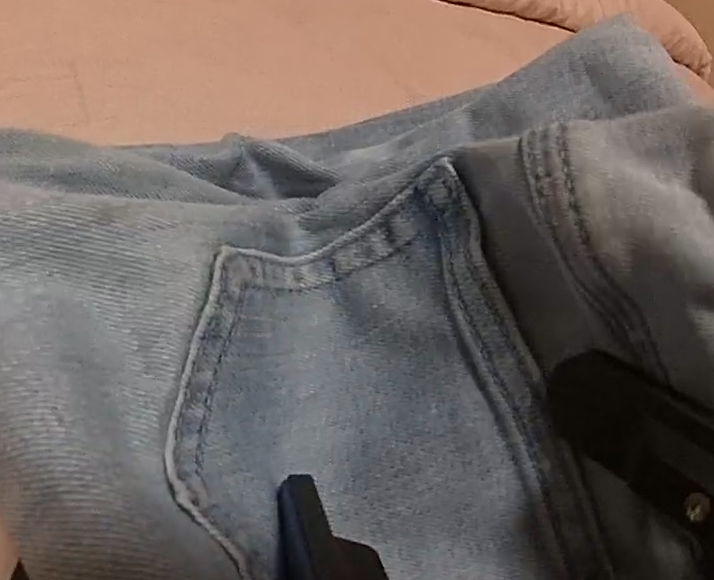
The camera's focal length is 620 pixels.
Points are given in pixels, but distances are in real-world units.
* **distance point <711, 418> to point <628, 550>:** 4 centimetres.
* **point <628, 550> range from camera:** 11 centimetres.
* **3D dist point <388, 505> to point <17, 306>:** 8 centimetres.
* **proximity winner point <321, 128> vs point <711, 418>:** Point <711, 418>.
